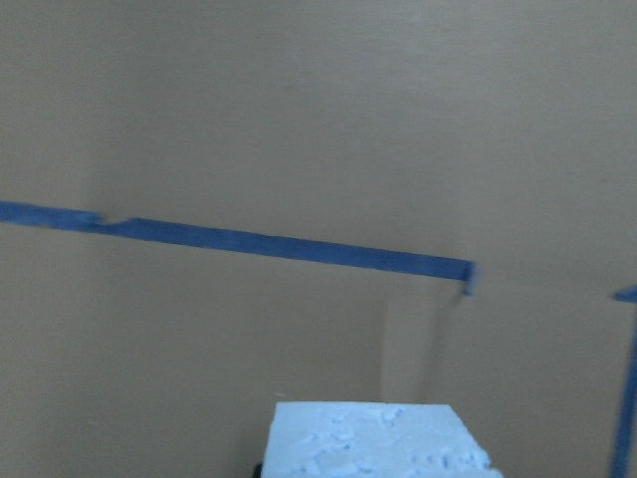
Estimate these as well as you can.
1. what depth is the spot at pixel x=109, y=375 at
22.0 centimeters
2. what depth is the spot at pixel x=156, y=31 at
21.6 centimeters
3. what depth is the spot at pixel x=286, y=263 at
22.0 centimeters
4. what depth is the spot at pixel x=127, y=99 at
21.7 centimeters
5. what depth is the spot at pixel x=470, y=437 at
14.2 centimeters
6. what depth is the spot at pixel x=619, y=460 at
23.5 centimeters
